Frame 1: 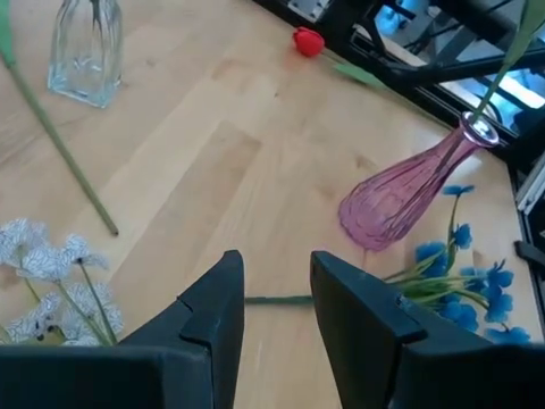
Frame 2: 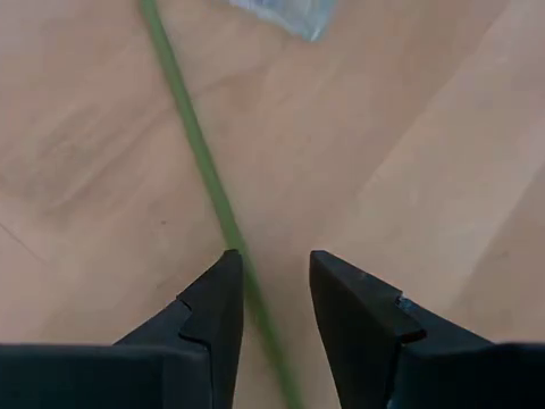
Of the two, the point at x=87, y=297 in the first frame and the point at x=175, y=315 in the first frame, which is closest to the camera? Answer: The point at x=175, y=315 in the first frame
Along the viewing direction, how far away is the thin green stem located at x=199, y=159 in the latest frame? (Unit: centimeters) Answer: Approx. 12.4 centimetres
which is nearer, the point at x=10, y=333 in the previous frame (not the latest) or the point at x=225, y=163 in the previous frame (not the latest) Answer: The point at x=10, y=333 in the previous frame (not the latest)
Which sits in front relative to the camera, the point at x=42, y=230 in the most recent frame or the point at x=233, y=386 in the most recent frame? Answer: The point at x=233, y=386 in the most recent frame
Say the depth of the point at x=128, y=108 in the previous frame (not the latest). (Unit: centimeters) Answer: Approx. 34.4 centimetres
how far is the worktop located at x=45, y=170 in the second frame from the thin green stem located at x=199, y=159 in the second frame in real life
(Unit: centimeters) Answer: Approx. 5.0 centimetres
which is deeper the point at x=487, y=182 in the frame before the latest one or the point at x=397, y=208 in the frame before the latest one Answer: The point at x=487, y=182 in the frame before the latest one
